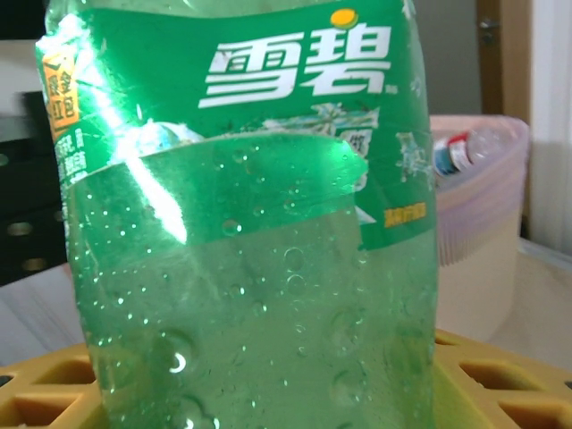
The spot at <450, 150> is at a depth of 49.8 cm.
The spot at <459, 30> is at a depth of 194.3 cm.
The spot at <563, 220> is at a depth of 67.8 cm.
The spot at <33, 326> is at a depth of 65.8 cm.
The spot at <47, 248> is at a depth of 13.9 cm.
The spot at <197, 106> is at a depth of 4.6 cm.
